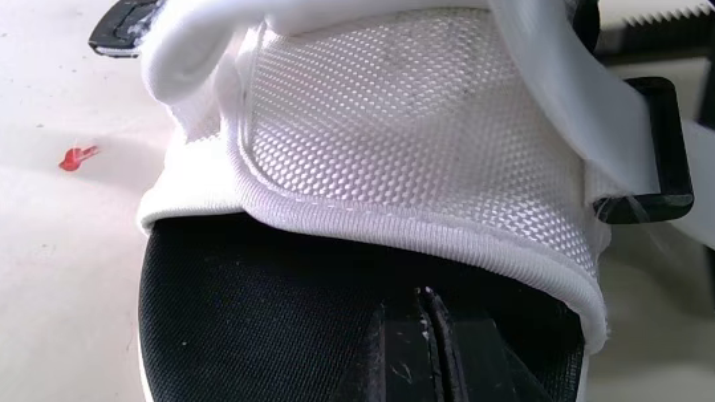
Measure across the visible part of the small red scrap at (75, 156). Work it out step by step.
Physical span ≈ 1.2 cm
Opposite edges: (61, 169), (88, 146)
Apparent span = √((88 - 61)² + (169 - 146)²) = 35 px
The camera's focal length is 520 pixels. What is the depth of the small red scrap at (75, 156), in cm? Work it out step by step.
Distance from the camera = focal length × physical span / apparent span = 520 × 1.2 / 35 = 17.8 cm
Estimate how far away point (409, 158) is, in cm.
8.7
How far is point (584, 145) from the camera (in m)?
0.085
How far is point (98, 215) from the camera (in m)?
0.146
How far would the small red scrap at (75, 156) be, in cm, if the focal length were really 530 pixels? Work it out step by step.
Distance from the camera = focal length × physical span / apparent span = 530 × 1.2 / 35 = 18.2 cm
